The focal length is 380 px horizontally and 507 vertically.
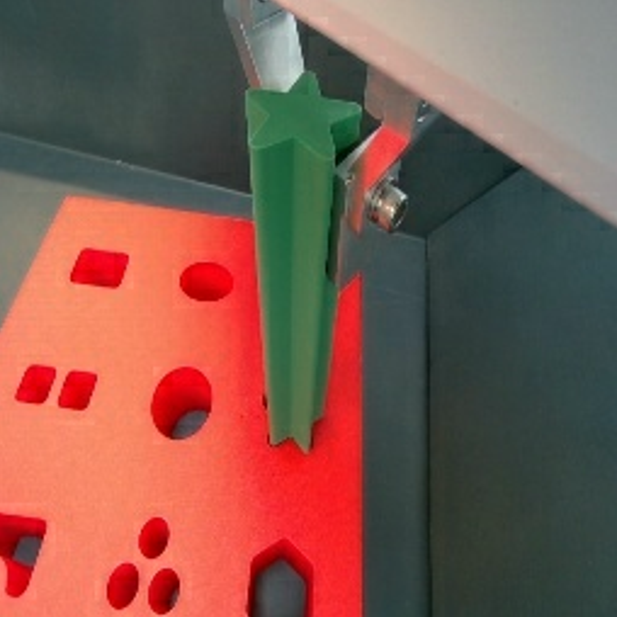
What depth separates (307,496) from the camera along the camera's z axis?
20.9 cm

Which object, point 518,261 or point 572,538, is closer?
point 572,538

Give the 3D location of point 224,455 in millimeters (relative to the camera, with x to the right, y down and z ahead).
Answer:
(-48, 63, 214)

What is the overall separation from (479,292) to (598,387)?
98 millimetres

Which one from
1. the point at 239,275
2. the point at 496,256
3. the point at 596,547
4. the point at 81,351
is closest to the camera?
the point at 596,547

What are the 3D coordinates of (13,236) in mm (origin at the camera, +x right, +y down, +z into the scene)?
(-260, -47, 326)

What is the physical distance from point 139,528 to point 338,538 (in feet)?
0.341

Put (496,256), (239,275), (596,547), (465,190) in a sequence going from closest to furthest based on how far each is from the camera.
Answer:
(596,547), (239,275), (496,256), (465,190)

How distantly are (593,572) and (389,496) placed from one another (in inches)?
4.43

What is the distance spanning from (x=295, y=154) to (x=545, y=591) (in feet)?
0.678

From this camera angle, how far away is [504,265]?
0.956 feet

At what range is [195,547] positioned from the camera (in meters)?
0.192

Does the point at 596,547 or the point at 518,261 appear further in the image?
the point at 518,261

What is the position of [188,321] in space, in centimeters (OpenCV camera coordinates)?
(-7.9, 0.7, 24.9)

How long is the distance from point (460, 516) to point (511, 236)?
0.536ft

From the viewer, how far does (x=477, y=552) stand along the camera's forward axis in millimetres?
223

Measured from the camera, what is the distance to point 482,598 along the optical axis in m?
0.213

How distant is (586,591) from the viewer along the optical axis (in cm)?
18.4

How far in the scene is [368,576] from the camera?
9.42 inches

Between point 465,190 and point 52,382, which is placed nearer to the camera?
point 52,382

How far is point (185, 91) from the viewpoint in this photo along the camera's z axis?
333 millimetres

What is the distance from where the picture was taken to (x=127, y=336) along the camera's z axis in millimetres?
240

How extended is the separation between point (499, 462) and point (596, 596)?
0.214ft
